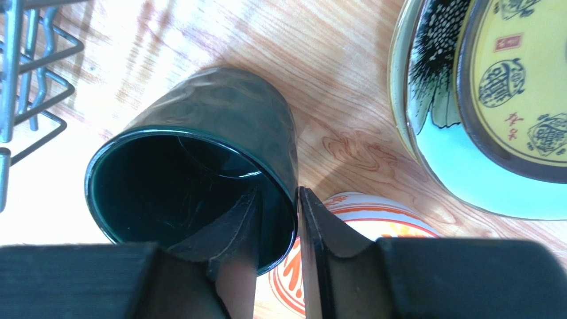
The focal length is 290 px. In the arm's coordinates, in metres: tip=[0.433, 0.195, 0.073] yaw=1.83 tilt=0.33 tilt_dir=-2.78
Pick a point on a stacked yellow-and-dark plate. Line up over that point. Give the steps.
Stacked yellow-and-dark plate: at (512, 80)
Spot straight below the gripper: (278, 191)
Error right in the image ~ 0.112 m
Error up in the image ~ 0.052 m
Image right, in the arm's axes = (cos(yaw), sin(yaw)) = (cos(1.83), sin(1.83)) = (-0.256, 0.967)
Image up, in the arm's axes = (-sin(yaw), cos(yaw)) = (-0.967, -0.256)
Move = error right * image right + error up * image up = 0.112 * (-0.256, 0.967) + 0.052 * (-0.967, -0.256) = (-0.079, 0.095) m
Target = tip + move = (0.433, 0.195) + (-0.079, 0.095) = (0.354, 0.290) m
Distance to move = sqrt((-0.079)**2 + 0.095**2) = 0.124 m
Lined up before the move (within 0.02 m)? 0.124 >= 0.02, so no
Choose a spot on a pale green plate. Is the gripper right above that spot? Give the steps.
Pale green plate: at (465, 179)
Spot straight below the gripper: (278, 191)
Error right in the image ~ 0.107 m
Error up in the image ~ -0.003 m
Image right, in the arm's axes = (cos(yaw), sin(yaw)) = (cos(1.83), sin(1.83)) = (-0.256, 0.967)
Image up, in the arm's axes = (-sin(yaw), cos(yaw)) = (-0.967, -0.256)
Move = error right * image right + error up * image up = 0.107 * (-0.256, 0.967) + (-0.003) * (-0.967, -0.256) = (-0.024, 0.104) m
Target = tip + move = (0.433, 0.195) + (-0.024, 0.104) = (0.409, 0.299) m
Distance to move = sqrt((-0.024)**2 + 0.104**2) = 0.107 m
Lined up (within 0.02 m)? 0.107 >= 0.02, so no
